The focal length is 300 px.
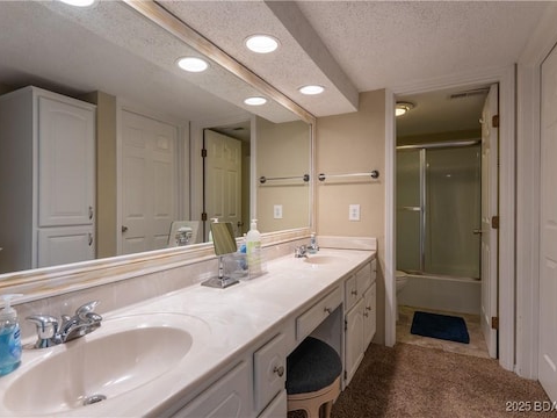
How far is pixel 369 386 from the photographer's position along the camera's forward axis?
184 centimetres

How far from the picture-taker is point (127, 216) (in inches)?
43.4

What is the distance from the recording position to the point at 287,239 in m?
2.22

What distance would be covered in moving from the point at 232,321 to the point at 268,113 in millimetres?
1470

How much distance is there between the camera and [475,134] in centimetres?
367

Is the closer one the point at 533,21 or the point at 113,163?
the point at 113,163

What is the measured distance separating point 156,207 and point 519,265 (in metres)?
2.18

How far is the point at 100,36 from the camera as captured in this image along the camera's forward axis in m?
1.02

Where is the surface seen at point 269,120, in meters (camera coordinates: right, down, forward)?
(-0.06, -0.61, 2.08)

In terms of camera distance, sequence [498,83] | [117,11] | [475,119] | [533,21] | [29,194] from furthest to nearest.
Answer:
[475,119], [498,83], [533,21], [117,11], [29,194]

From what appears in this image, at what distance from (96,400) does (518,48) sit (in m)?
2.54

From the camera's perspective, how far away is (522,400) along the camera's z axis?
1.73 meters

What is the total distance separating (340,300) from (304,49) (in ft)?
4.16

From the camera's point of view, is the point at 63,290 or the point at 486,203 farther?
the point at 486,203

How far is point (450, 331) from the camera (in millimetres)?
2657

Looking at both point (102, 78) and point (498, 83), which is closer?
point (102, 78)

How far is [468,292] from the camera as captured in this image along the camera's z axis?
3.12 m

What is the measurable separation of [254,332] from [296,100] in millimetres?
1759

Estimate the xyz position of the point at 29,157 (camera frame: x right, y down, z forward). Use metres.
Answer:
(-0.69, -0.14, 0.83)

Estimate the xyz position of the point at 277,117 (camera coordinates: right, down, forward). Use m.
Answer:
(-0.01, -0.64, 2.14)

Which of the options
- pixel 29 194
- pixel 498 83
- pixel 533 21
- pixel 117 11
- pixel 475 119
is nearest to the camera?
pixel 29 194

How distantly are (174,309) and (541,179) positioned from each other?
213cm

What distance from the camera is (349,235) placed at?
248cm
